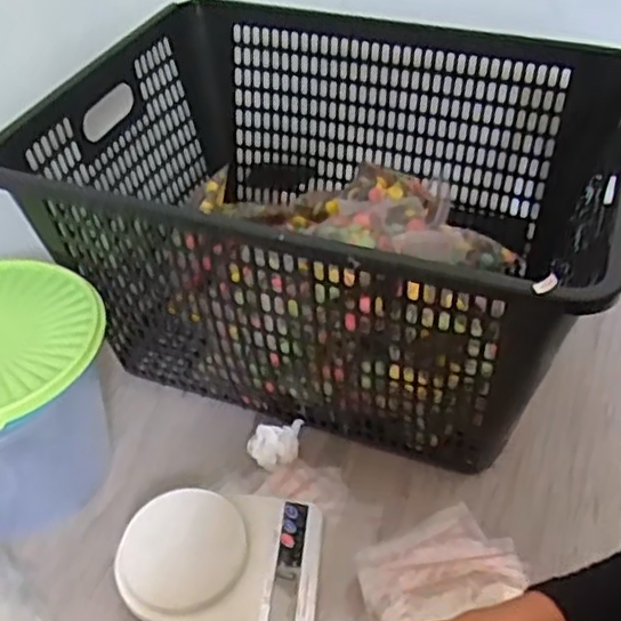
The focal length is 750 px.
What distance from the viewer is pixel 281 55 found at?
3.018 ft

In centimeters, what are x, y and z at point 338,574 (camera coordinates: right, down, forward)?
(2.5, 23.7, 68.5)

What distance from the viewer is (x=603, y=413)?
811 mm

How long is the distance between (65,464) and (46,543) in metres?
0.075

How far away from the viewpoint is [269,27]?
0.900m

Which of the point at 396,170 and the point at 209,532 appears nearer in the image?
the point at 209,532

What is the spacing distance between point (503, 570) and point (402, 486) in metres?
0.144

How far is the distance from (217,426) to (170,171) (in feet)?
1.090

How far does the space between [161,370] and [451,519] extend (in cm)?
36.6

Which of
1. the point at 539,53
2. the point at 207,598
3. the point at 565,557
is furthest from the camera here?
the point at 539,53

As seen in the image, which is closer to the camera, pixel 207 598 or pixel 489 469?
pixel 207 598

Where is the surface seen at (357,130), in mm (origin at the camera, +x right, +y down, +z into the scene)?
(60, -228, 950)

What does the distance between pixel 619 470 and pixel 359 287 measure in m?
0.377

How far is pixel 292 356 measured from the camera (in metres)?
0.704

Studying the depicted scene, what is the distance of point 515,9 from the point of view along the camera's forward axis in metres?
0.943

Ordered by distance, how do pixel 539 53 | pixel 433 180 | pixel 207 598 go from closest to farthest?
pixel 207 598 → pixel 539 53 → pixel 433 180

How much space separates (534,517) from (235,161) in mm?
585

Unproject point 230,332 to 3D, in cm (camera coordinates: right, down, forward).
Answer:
(-7.6, 2.1, 71.4)

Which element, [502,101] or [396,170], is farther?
[396,170]

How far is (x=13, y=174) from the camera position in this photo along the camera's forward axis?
63.6 cm

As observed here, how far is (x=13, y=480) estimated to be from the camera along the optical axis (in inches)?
27.83

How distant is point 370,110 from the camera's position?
0.935 m

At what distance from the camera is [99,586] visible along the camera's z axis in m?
0.689
